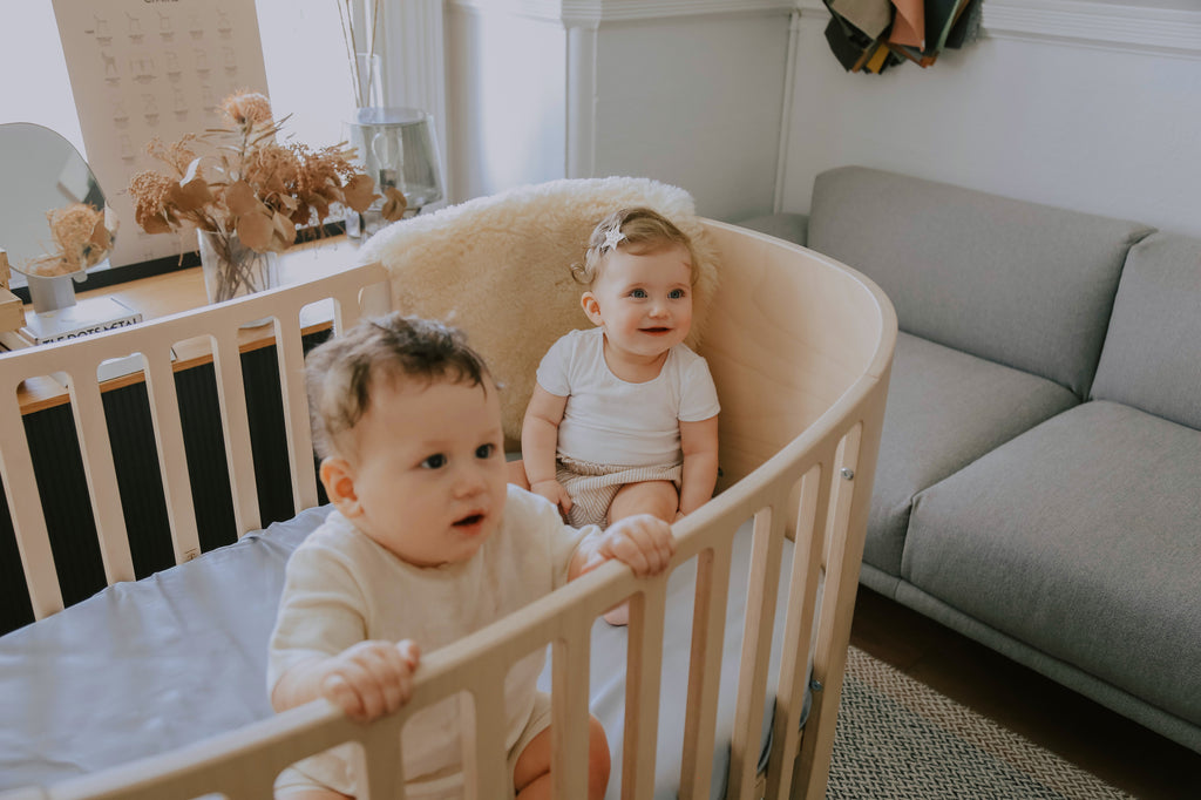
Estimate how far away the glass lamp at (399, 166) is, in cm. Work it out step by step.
Edges: (366, 107), (365, 238)
Actual size ≈ 24.7 cm
Size in the image = √((366 − 365)² + (238 − 107)²) = 131 px
Focal length ≈ 970 px
Distance = focal length × actual size / size in the image = 970 × 24.7 / 131 = 182.9 cm
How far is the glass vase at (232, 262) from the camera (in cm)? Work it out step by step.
Edges: (201, 266), (277, 266)
Actual size ≈ 12.0 cm
Size in the image = 277 − 201 = 76 px
Distance = focal length × actual size / size in the image = 970 × 12.0 / 76 = 153.2 cm
